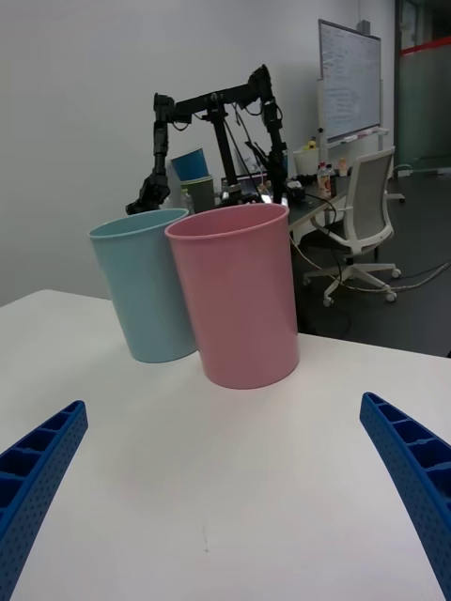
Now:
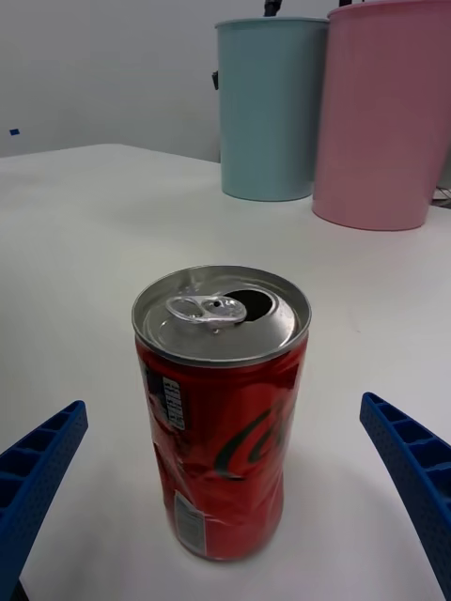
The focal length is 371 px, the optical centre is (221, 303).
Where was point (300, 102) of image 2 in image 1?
[172, 284]
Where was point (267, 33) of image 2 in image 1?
[127, 244]
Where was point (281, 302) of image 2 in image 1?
out of view
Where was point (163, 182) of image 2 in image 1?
[80, 346]
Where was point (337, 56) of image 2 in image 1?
[180, 267]
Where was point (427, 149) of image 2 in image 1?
[271, 326]
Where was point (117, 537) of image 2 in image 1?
out of view
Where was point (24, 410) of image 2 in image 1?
out of view
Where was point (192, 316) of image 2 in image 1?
out of view
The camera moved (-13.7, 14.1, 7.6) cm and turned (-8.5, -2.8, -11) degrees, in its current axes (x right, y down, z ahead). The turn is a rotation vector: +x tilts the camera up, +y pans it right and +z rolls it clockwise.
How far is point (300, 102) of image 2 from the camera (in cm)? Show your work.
Same point in image 1: (172, 284)
Lens distortion: small
With the camera's turn undone = (172, 284) rotated by (8.5, 2.8, 11) degrees = (199, 221)
Disparity in y = 221 - 102 = 119 px
Pixels from centre = 221 - 303 = -82 px
Depth = (focal length * move down - pixels from centre * move ahead) / disparity = (371 * 14.1 - (-82) * 7.6) / 119 = (5231.1 - (-623.2)) / 119 = 5854.3 / 119 = 49.2 cm
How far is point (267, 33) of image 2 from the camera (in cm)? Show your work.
Same point in image 1: (127, 244)
Lens distortion: too large to triangulate
Estimated depth ~ 43.6 cm
